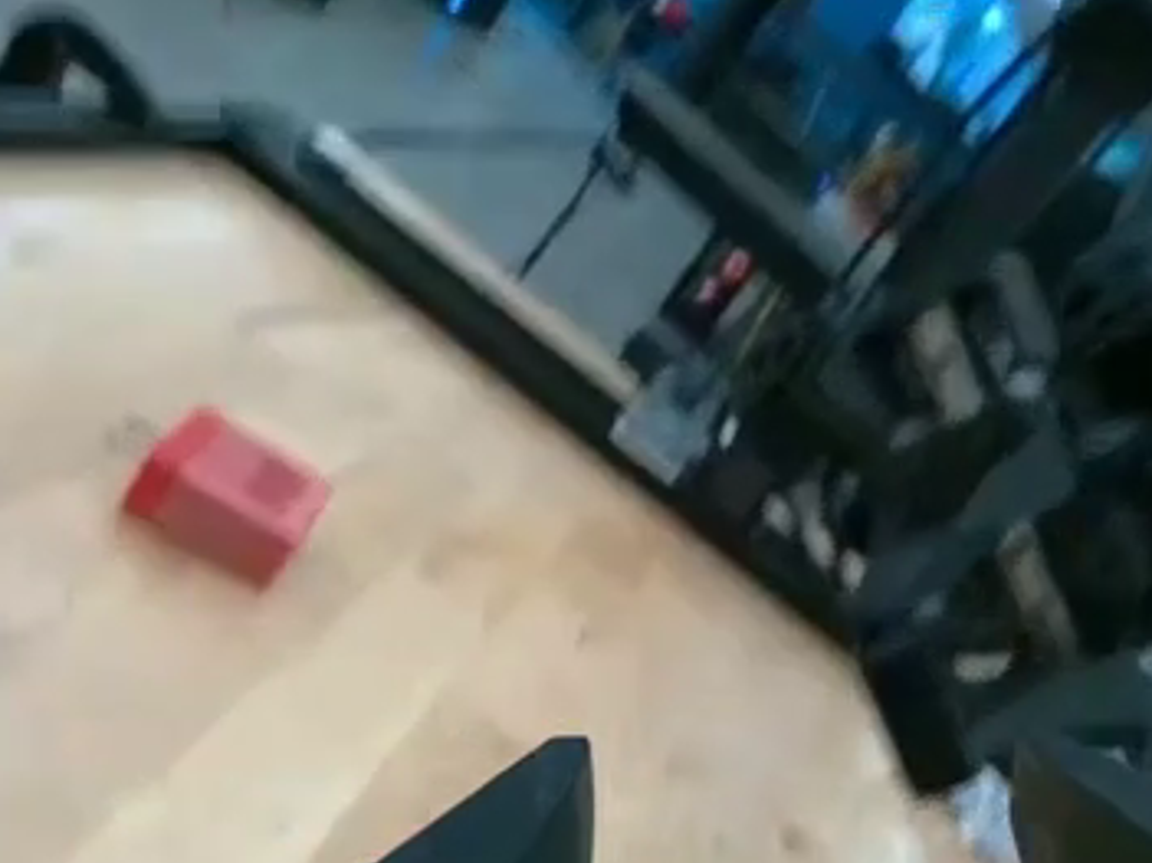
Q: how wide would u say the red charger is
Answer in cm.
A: 5.7 cm
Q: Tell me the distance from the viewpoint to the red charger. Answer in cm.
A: 35.4 cm
